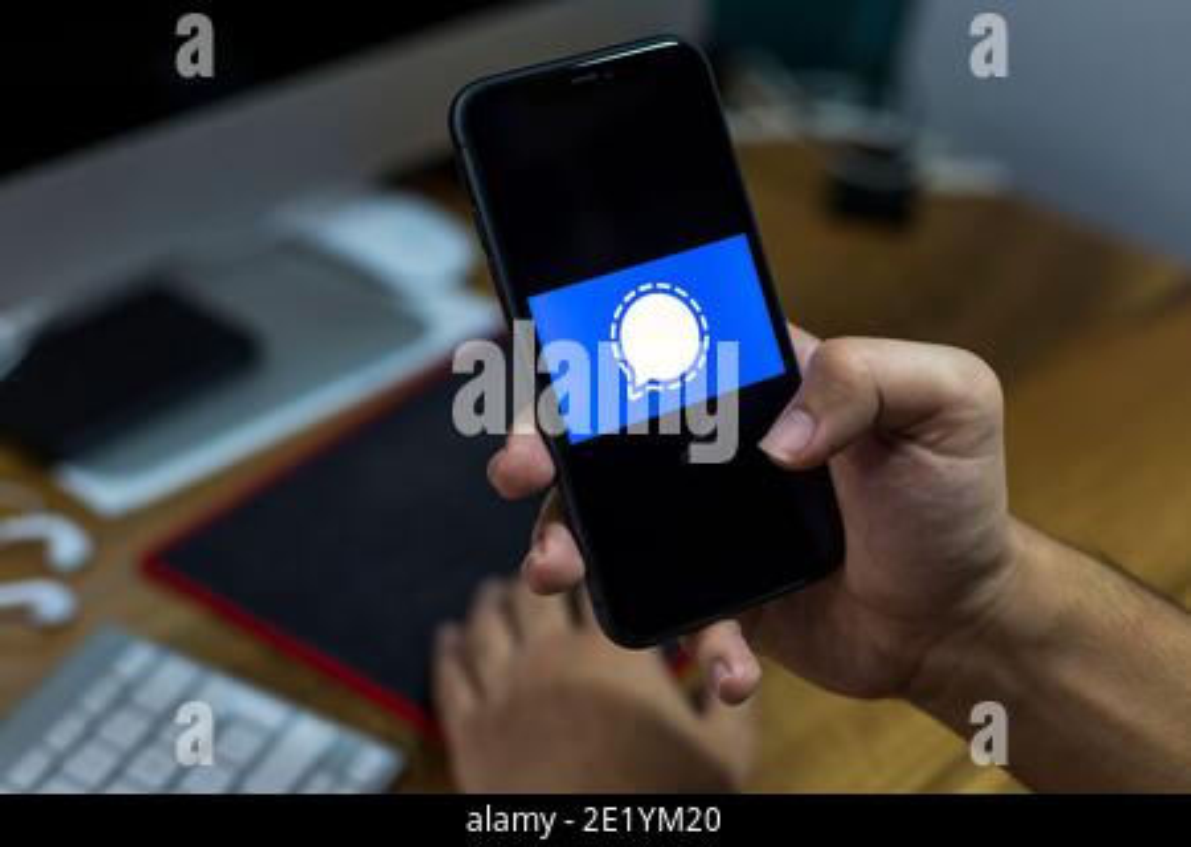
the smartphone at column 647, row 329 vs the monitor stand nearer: the smartphone
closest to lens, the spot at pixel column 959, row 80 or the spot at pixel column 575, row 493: the spot at pixel column 575, row 493
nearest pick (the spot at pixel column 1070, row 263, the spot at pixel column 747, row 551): the spot at pixel column 747, row 551
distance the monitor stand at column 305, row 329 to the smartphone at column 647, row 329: 30.5 centimeters
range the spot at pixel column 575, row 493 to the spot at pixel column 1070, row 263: 40.2 centimeters
